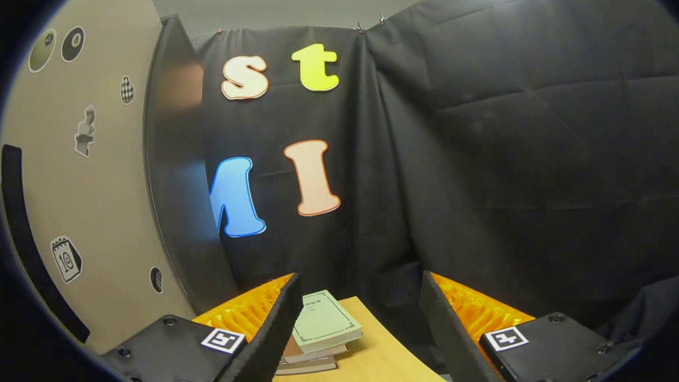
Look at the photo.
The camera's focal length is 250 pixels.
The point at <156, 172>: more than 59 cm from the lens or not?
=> no
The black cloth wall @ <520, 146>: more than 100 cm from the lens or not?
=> no
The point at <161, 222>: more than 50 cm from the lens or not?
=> no
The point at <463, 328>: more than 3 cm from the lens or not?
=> yes
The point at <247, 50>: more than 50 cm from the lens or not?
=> yes
